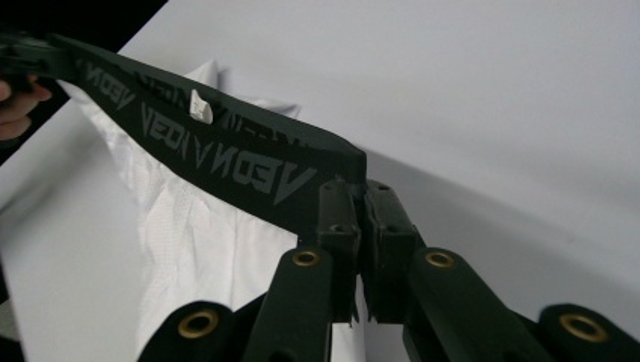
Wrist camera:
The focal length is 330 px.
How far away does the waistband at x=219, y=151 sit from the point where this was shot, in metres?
0.187m.
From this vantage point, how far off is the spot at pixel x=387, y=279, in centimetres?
7.4cm.
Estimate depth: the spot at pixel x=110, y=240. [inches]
11.0in.
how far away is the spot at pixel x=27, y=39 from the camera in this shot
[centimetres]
27.0cm.
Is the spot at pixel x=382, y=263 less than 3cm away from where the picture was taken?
No.
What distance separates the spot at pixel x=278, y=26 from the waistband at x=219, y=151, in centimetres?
21.0cm.
